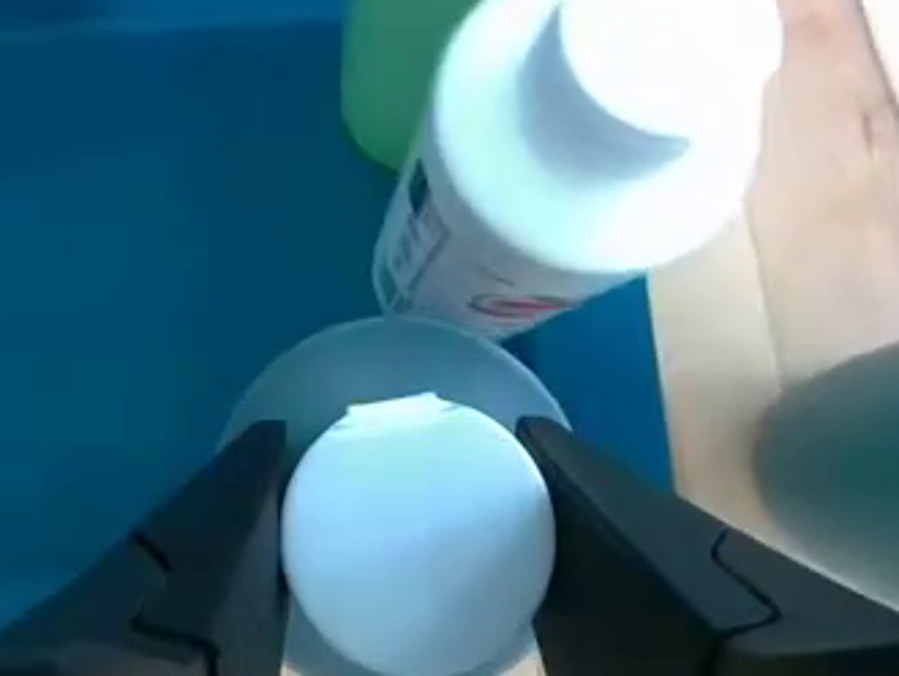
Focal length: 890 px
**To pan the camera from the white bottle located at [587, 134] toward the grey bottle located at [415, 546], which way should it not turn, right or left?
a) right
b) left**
a)

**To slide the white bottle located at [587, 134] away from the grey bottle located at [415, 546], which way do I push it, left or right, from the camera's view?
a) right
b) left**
a)

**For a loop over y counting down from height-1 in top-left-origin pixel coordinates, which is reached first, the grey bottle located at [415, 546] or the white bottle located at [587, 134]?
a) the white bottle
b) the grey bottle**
b)

